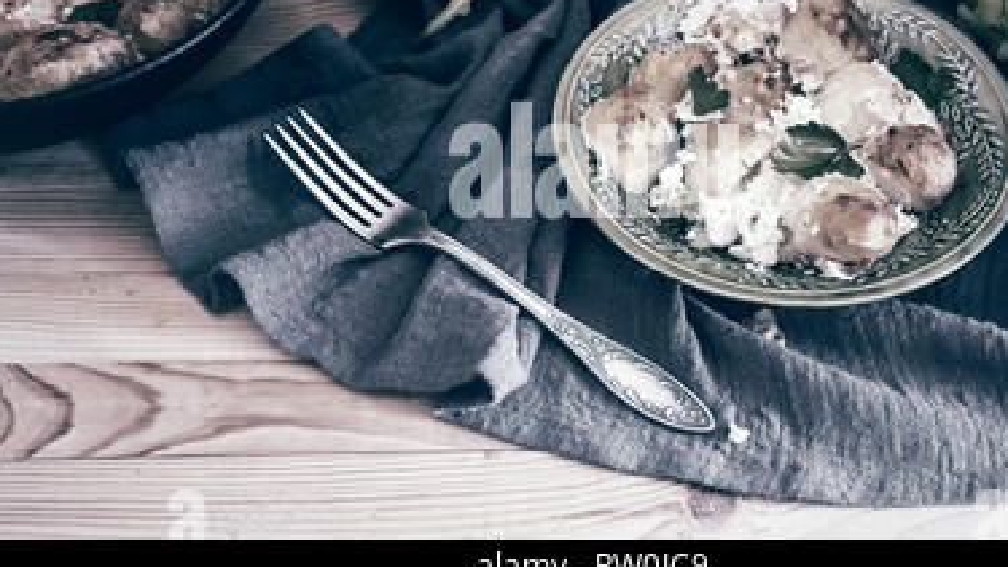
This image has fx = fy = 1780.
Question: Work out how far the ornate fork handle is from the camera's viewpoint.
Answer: 66.5 cm

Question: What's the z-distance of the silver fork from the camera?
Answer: 69.8 cm

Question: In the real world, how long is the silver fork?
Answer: 21.0 cm

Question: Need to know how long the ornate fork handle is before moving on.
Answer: 12.7 cm

